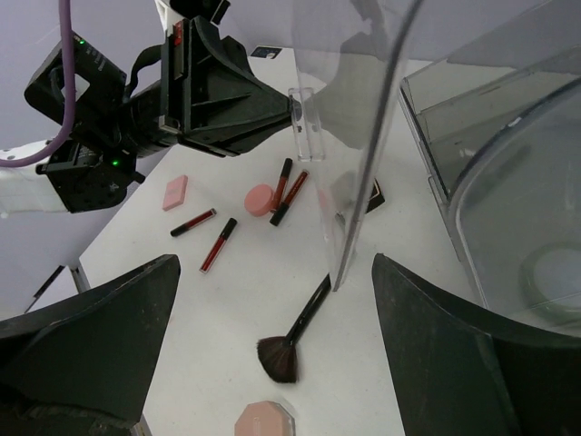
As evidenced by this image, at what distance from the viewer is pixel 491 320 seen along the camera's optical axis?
0.083 meters

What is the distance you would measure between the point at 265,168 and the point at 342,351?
14.21 inches

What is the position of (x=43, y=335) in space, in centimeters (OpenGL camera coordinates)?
(-4.8, -2.2, -6.8)

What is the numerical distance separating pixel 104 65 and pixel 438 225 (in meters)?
0.381

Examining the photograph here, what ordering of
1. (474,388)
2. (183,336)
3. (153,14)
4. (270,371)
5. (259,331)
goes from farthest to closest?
(153,14) → (183,336) → (259,331) → (270,371) → (474,388)

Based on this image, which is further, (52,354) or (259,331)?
(259,331)

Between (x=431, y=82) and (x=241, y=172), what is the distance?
0.411 m

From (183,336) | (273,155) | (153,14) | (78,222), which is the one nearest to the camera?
(183,336)

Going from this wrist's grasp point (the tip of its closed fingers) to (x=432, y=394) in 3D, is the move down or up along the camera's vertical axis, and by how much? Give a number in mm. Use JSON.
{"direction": "down", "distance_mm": 27}

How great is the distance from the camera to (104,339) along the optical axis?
0.090 metres

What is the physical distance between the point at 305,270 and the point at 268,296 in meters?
0.066

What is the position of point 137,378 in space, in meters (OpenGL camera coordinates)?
(-0.048, -0.048, -0.109)

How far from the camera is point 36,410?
0.068 m

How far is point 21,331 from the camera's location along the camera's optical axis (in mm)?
69

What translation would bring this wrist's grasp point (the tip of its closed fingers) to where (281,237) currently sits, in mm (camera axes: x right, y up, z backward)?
(-7, -5, -395)

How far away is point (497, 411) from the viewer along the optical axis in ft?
0.211

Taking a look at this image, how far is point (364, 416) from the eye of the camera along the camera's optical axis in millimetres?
363

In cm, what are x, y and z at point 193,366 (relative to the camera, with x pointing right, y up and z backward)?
(-14.0, -20.6, -50.9)

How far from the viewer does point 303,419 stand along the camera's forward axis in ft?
1.288

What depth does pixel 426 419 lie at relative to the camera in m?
0.093

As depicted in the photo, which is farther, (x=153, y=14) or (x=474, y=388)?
(x=153, y=14)

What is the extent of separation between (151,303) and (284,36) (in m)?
0.822

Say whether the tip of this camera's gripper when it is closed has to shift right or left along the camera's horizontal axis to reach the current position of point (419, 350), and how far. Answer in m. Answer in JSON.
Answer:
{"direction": "right", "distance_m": 0.042}

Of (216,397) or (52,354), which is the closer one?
(52,354)

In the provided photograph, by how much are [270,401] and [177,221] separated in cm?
41.6

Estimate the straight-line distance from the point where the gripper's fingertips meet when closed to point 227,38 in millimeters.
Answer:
234

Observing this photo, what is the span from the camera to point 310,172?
0.580 metres
